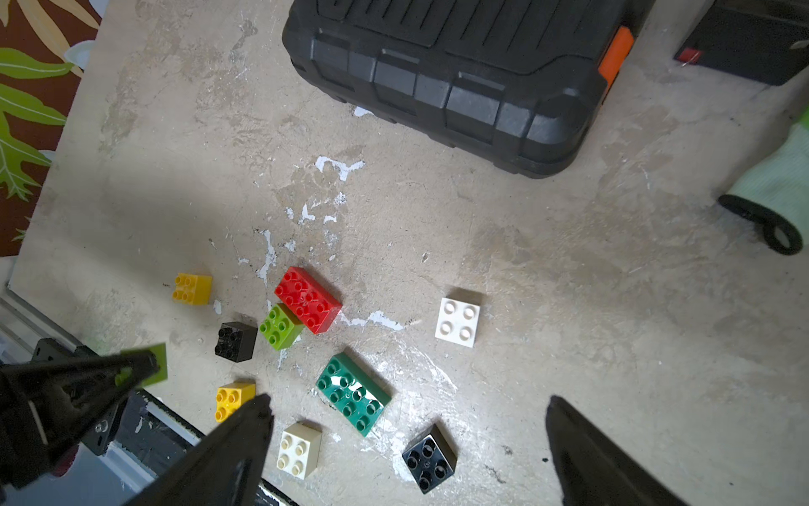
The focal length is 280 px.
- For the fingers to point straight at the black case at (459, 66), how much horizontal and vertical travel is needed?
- 38 millimetres to the right, 107 millimetres up
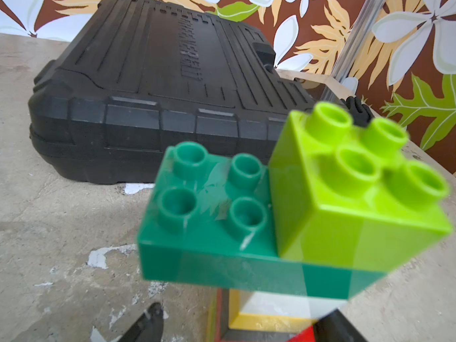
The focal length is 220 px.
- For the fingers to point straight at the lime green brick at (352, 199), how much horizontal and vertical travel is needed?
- 20 millimetres to the right, 67 millimetres up
